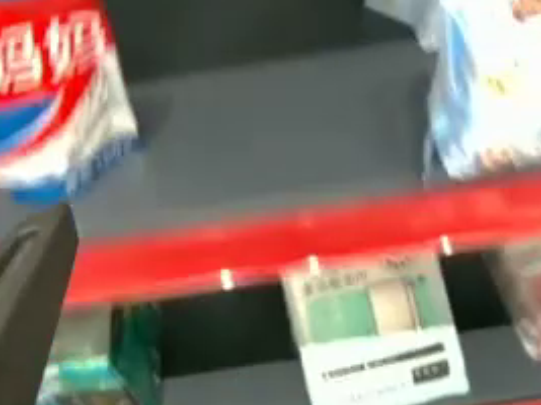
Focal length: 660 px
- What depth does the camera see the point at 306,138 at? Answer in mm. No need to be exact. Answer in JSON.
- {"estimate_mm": 430}
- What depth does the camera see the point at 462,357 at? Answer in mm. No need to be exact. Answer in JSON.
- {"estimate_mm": 734}
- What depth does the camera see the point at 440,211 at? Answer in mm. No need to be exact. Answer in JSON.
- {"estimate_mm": 401}
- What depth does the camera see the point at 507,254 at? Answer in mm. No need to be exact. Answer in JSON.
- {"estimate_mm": 768}
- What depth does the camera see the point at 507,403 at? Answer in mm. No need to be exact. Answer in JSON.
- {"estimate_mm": 701}
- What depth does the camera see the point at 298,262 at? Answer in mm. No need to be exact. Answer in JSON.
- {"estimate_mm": 411}
